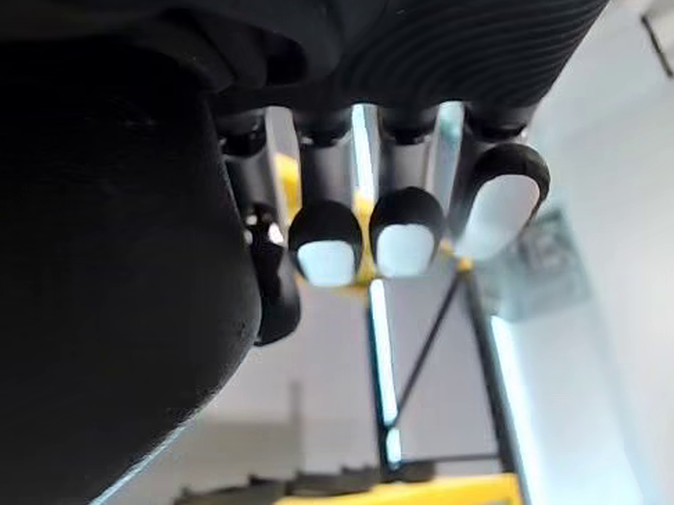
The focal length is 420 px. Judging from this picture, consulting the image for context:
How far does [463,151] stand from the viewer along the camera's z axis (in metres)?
0.105

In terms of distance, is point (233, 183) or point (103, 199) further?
point (233, 183)

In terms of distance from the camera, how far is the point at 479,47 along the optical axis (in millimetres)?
76

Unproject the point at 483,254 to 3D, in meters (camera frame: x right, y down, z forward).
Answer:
(0.040, 0.001, 0.117)

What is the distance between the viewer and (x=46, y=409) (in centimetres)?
4.9

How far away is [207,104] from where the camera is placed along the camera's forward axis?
0.230 feet

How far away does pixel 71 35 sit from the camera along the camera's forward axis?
0.161 feet

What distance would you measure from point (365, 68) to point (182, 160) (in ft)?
0.132

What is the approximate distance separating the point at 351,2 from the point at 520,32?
3.0cm

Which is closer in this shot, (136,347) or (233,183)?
(136,347)

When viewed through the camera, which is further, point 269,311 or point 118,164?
point 269,311

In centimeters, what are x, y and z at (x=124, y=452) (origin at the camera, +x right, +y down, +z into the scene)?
(-2.9, 2.7, 5.7)

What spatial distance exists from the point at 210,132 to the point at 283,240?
5.3cm

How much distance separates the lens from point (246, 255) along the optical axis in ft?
0.242

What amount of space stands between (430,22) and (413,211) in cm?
4.8

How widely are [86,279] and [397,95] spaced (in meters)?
0.066

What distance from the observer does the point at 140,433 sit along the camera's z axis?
0.058 meters

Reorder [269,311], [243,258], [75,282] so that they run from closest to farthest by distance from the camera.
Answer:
[75,282] → [243,258] → [269,311]

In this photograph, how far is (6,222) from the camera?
47 mm

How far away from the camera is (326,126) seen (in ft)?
0.346

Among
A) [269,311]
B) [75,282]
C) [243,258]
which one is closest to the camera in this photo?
[75,282]

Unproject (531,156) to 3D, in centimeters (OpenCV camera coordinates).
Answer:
(4.5, -2.2, 9.9)

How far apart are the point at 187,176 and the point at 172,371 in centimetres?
2.8
